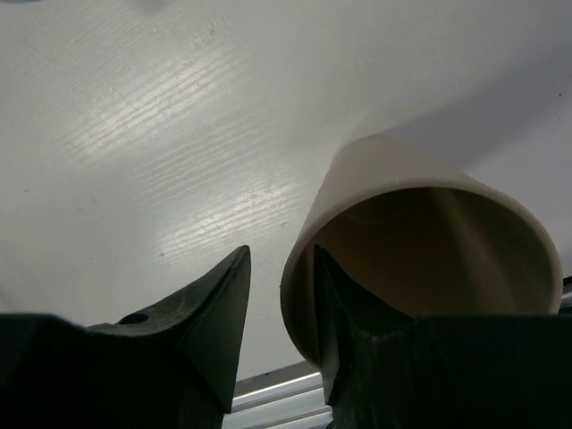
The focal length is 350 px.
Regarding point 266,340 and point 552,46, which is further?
point 266,340

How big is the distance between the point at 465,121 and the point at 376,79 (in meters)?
0.06

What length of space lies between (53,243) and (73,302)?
0.06 metres

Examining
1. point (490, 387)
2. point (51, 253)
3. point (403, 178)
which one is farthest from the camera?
point (51, 253)

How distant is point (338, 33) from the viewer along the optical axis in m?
0.20

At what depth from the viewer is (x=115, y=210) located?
258 millimetres

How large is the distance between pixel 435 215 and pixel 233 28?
15.9cm

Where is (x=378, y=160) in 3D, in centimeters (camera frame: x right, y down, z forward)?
(3.4, -2.1, 14.0)

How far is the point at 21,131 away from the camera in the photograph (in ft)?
0.79

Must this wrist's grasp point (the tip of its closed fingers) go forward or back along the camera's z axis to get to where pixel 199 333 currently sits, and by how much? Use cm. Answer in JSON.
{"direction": "back", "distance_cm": 7.7}

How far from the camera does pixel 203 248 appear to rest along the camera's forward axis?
0.26m

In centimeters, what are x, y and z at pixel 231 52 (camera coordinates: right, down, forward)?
(-3.7, -9.5, 20.7)

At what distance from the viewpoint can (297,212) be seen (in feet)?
0.80

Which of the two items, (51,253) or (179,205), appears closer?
(179,205)

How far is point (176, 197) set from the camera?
0.816 feet

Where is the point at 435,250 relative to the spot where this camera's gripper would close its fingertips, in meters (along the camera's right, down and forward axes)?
(0.079, 0.001, 0.031)

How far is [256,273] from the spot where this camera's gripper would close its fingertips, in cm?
12.3

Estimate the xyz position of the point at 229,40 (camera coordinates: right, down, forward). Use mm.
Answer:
(-37, -101, 205)

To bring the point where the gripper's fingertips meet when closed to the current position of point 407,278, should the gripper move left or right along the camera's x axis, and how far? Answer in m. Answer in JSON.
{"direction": "right", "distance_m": 0.064}

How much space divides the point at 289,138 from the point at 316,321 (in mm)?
129

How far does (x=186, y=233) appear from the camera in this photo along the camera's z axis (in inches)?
10.22

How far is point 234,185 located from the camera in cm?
24.1

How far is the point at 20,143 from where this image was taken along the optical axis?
244 millimetres

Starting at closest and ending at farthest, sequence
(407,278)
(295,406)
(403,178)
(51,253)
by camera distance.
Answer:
(403,178) < (407,278) < (51,253) < (295,406)

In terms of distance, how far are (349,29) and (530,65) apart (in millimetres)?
103

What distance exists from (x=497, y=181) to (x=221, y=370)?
20.7cm
